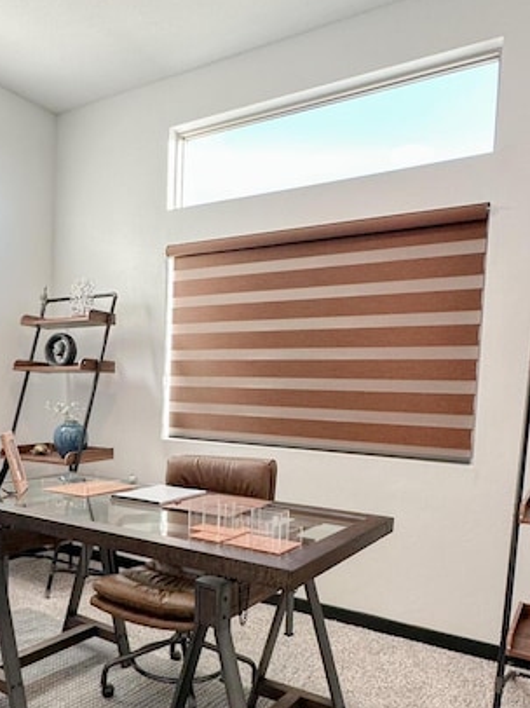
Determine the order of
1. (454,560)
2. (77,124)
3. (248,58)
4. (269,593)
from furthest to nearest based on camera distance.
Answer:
(77,124) → (248,58) → (454,560) → (269,593)

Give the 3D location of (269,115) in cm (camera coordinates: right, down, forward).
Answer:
(-1, -134, 383)

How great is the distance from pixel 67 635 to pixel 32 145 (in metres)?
3.42

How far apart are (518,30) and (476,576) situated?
2484 mm

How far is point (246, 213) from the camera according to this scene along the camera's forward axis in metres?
3.69

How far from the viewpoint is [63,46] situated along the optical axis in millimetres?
3699

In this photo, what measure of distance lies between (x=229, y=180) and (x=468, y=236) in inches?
58.8

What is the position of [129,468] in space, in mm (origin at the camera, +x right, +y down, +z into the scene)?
(-926, 794, 3930)

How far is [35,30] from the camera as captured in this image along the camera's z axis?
354 cm

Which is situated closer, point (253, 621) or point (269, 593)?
point (269, 593)

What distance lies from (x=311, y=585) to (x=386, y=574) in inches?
48.2

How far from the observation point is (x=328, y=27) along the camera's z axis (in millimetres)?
3555

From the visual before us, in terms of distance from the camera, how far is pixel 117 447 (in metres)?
4.01

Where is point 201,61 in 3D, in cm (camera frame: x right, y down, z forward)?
(-42, -168, 389)

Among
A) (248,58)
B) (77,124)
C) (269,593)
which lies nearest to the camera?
(269,593)

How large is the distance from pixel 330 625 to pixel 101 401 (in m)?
2.10

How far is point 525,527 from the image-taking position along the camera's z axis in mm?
2858

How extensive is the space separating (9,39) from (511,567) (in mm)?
3774

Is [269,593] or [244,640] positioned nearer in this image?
[269,593]

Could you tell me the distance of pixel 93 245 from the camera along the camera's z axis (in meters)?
4.31

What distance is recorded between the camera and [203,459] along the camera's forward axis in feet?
8.39

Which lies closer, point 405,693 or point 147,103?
point 405,693

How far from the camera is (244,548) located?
1.59m
